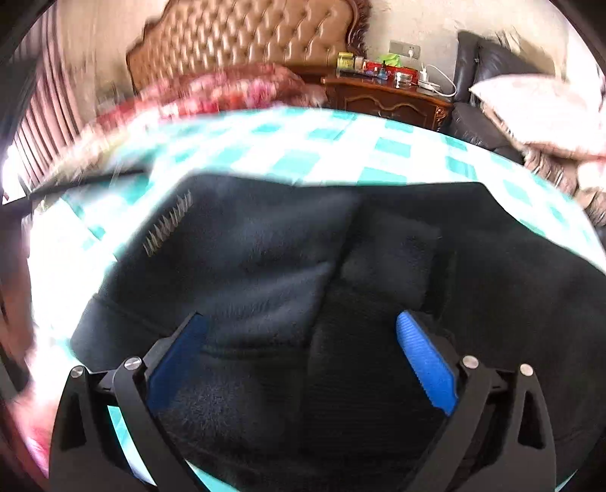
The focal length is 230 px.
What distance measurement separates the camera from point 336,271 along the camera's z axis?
13.8 centimetres

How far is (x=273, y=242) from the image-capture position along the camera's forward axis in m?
0.153

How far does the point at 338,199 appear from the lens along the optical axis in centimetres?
16.1

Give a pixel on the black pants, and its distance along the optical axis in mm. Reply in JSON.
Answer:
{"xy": [303, 284], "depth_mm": 135}

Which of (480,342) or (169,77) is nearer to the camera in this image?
(480,342)

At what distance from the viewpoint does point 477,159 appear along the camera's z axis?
0.307 m

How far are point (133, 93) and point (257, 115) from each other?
2176 millimetres

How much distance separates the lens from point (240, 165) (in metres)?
0.296

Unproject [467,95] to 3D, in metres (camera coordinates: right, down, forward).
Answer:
(0.770, -0.722, 0.707)

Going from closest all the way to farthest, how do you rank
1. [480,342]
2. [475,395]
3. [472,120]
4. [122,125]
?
[475,395]
[480,342]
[472,120]
[122,125]

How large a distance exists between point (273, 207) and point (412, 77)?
3.784ft

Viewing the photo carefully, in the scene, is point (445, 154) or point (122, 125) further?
point (122, 125)

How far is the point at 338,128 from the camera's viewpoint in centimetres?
36.7

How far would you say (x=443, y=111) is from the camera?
0.735 meters

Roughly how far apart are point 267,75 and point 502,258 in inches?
47.12

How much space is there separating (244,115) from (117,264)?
453 millimetres

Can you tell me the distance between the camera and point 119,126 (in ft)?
2.638

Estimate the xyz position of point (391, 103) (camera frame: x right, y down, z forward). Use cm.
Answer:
(37.7, -61.8, 79.7)
